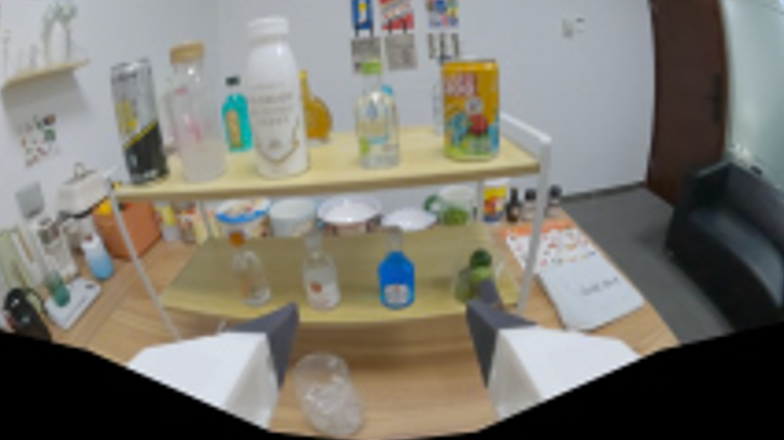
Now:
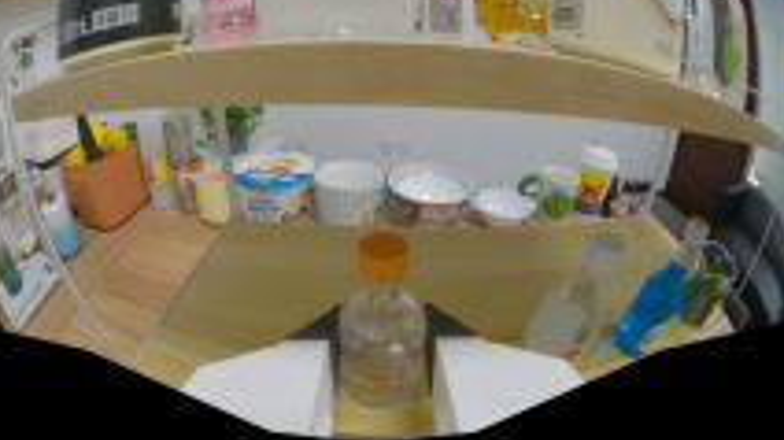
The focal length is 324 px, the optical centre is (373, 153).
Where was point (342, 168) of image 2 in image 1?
[288, 204]
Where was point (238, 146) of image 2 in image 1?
hidden
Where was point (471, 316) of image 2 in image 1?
hidden
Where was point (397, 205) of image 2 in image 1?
[325, 226]
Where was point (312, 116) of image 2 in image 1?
hidden
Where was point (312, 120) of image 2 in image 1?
hidden
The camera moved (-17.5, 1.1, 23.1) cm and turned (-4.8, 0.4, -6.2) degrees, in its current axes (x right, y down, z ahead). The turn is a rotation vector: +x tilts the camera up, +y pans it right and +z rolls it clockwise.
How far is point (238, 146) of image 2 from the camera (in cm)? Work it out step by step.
Same point in image 1: hidden, so can't triangulate
Estimated depth ≈ 129.7 cm
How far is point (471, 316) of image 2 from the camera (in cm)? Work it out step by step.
Same point in image 1: hidden, so can't triangulate
Estimated depth ≈ 19.1 cm
